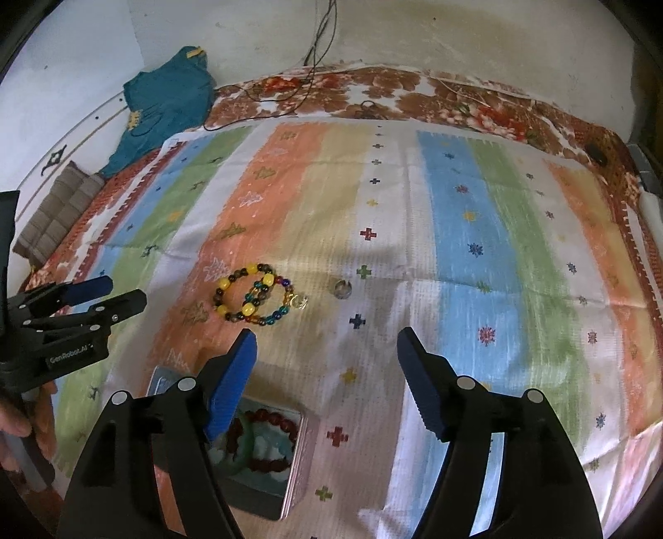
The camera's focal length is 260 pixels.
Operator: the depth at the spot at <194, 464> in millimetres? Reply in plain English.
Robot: The camera is 42 mm from the spot at <194, 464>.
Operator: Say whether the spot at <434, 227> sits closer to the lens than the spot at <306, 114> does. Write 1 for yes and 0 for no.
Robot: 1
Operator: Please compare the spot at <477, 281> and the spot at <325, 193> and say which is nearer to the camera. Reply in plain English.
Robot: The spot at <477, 281> is in front.
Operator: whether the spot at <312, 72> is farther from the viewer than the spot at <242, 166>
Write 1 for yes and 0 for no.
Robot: 1
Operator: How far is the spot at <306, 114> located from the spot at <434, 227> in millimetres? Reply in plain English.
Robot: Straight line: 471 mm.
